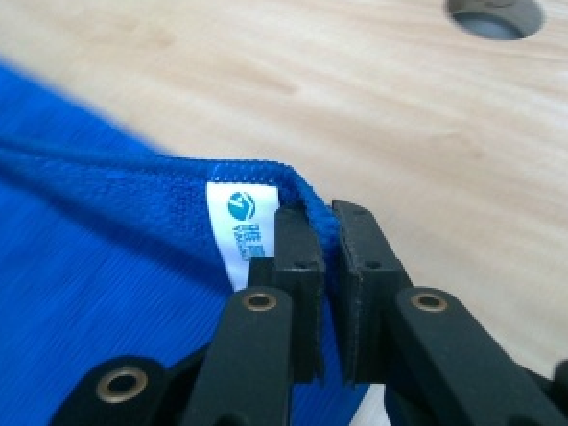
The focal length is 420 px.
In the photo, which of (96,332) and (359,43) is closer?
(96,332)

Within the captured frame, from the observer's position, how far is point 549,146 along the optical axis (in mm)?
170

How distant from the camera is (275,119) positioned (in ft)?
0.59

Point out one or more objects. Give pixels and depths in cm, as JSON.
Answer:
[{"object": "white label", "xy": [240, 227], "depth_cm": 11.8}]

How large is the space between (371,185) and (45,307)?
0.392 ft

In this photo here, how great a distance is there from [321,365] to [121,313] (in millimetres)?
69

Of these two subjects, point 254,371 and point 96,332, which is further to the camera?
point 96,332

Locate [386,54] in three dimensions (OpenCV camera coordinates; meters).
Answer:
(0.050, -0.077, 0.201)

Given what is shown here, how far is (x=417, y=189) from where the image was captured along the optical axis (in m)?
0.16

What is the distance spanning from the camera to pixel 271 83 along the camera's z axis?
0.19 meters

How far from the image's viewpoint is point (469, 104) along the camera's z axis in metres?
0.18

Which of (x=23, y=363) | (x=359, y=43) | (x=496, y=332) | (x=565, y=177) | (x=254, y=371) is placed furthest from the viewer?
(x=359, y=43)

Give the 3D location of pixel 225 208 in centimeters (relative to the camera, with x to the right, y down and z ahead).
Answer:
(-1.7, -0.1, 11.8)

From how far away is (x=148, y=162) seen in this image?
0.14 metres

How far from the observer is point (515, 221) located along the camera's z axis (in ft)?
0.50

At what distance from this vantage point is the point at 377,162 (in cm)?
16.8

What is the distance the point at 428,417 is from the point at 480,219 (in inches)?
4.31

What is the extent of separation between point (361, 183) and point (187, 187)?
0.232 ft
